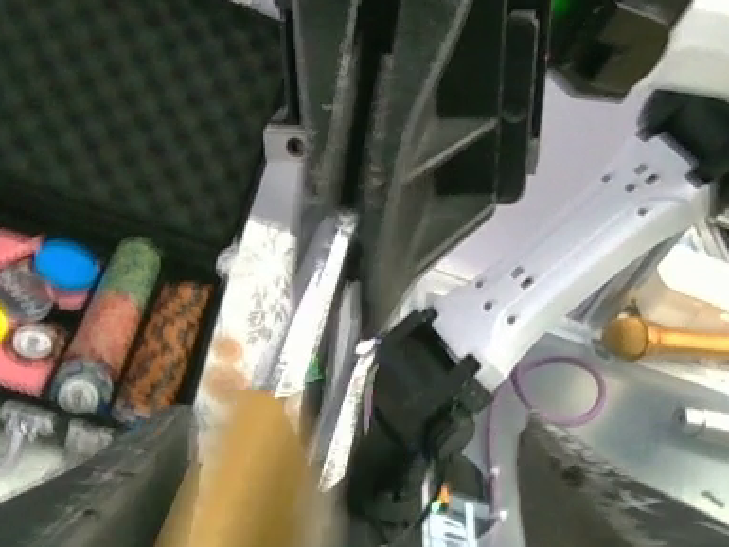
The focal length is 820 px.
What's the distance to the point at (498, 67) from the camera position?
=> 20.6 centimeters
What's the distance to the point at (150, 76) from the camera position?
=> 68.7 centimeters
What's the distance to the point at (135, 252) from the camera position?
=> 67.4 centimeters
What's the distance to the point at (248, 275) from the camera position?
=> 77.1 centimeters
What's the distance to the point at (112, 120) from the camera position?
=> 69.0 centimeters
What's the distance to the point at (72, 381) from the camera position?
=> 56.1 centimeters
